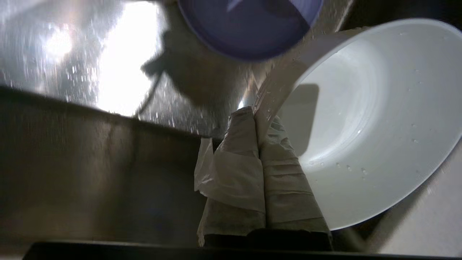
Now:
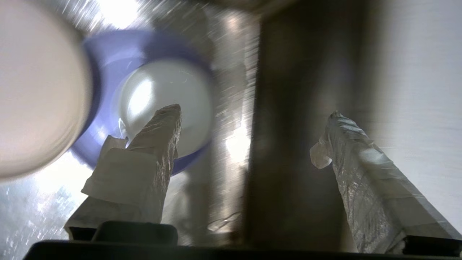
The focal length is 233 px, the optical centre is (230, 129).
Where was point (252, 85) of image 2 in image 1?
[350, 4]
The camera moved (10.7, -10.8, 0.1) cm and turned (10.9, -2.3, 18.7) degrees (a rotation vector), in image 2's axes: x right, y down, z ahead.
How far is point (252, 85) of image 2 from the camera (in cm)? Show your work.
Same point in image 1: (350, 4)
Lens distortion: small
With the camera's turn undone = (350, 4) rotated by (-10.9, 2.3, -18.7) degrees = (314, 24)
Shift in x = 314 - 252 = 62 px
Pixels from centre = 314 - 230 = 84 px
Depth = (focal length * move right - pixels from centre * move ahead) / shift = (233 * 10.7 - 84 * 0.1) / 62 = (2493.1 - 8.4) / 62 = 2484.7 / 62 = 40.1 cm
